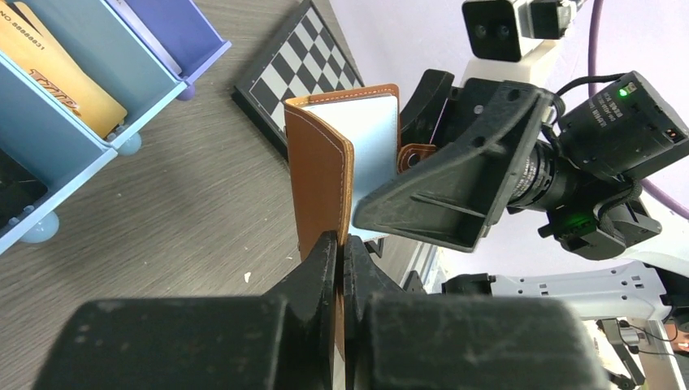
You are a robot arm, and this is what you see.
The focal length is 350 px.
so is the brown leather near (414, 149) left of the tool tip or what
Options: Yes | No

No

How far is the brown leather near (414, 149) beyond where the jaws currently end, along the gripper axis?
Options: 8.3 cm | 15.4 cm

8.3 cm

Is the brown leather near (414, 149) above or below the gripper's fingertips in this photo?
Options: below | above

above

